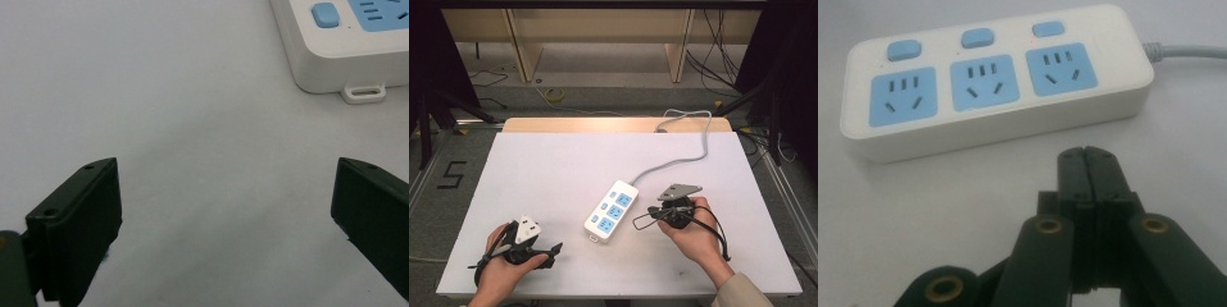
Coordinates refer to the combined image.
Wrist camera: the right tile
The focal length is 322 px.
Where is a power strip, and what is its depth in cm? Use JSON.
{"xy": [994, 78], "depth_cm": 17.2}
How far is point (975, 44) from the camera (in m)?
0.183
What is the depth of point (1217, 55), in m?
0.207
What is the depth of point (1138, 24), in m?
0.237
